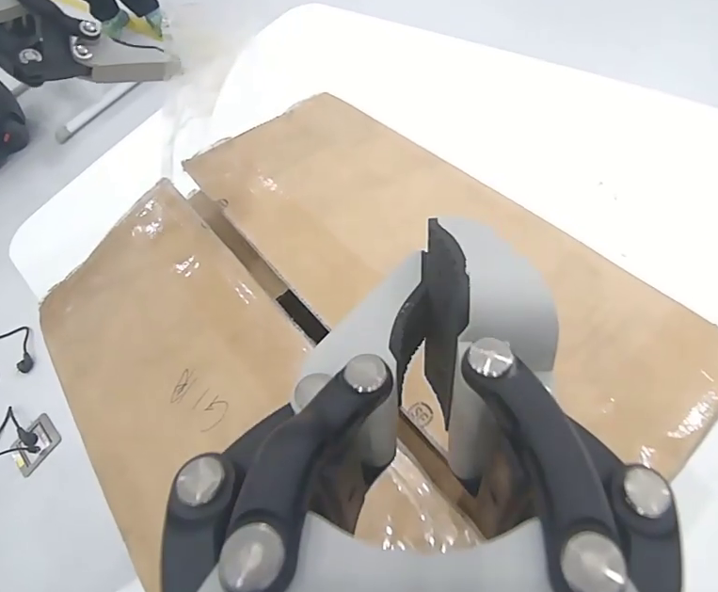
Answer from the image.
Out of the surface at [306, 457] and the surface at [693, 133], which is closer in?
the surface at [306, 457]
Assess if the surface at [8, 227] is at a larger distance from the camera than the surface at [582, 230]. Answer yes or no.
yes
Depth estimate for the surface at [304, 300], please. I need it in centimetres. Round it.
roughly 23 centimeters
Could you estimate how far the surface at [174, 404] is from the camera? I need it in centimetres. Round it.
roughly 23 centimeters
